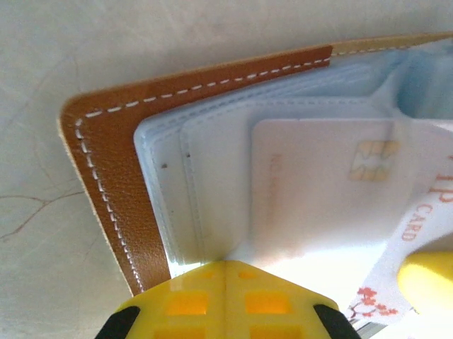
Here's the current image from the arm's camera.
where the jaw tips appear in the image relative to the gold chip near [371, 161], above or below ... below
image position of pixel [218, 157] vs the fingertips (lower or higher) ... higher
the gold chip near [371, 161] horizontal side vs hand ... right
